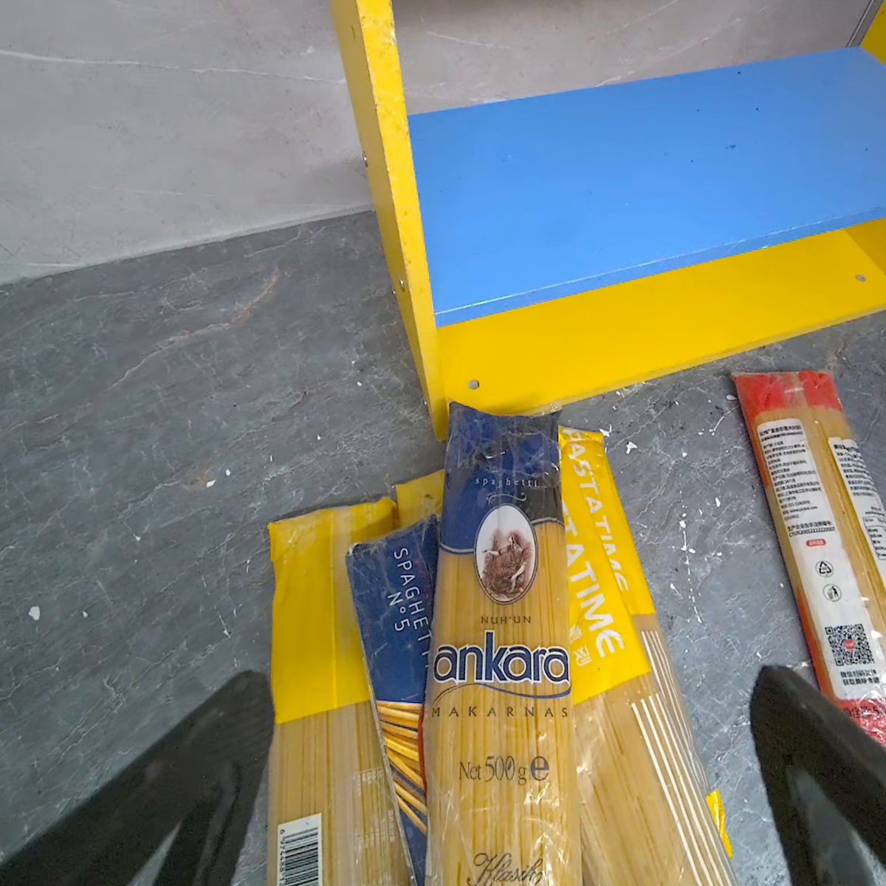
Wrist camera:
How far the fingers are from the yellow Pastatime bag near (334, 838)?
a. 0.254 m b. 0.130 m
a
